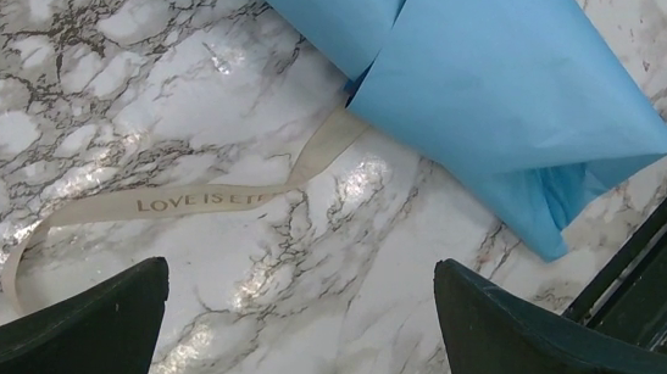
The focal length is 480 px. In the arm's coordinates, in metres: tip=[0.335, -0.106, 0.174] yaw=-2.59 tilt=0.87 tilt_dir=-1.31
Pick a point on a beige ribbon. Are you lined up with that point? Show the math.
Beige ribbon: pixel (342, 129)
Spot straight below the gripper: (229, 226)
Gap right in the picture ≈ 0.075 m
Gap up in the picture ≈ 0.062 m
Picture right, in the arm's axes = (cos(yaw), sin(yaw)) = (cos(-2.59), sin(-2.59)) = (-0.852, -0.524)
Picture up, in the arm's axes = (-sin(yaw), cos(yaw)) = (0.524, -0.852)
Move = gap right × picture right + gap up × picture up = 0.075 × (-0.852, -0.524) + 0.062 × (0.524, -0.852) = (-0.031, -0.092) m
Goal = tip + move = (0.335, -0.106) + (-0.031, -0.092) = (0.304, -0.198) m
Distance to move = √((-0.031)² + (-0.092)²) = 0.097 m
Lined up (within 0.02 m)? 0.097 ≥ 0.02, so no
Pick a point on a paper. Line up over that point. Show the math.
Paper: pixel (493, 76)
Spot straight below the gripper: (229, 226)
Gap right in the picture ≈ 0.132 m
Gap up in the picture ≈ 0.084 m
Picture right, in the arm's axes = (cos(yaw), sin(yaw)) = (cos(-2.59), sin(-2.59)) = (-0.852, -0.524)
Picture up, in the arm's axes = (-sin(yaw), cos(yaw)) = (0.524, -0.852)
Move = gap right × picture right + gap up × picture up = 0.132 × (-0.852, -0.524) + 0.084 × (0.524, -0.852) = (-0.068, -0.141) m
Goal = tip + move = (0.335, -0.106) + (-0.068, -0.141) = (0.267, -0.247) m
Distance to move = √((-0.068)² + (-0.141)²) = 0.157 m
Already lined up (within 0.02 m)? 0.157 ≥ 0.02, so no
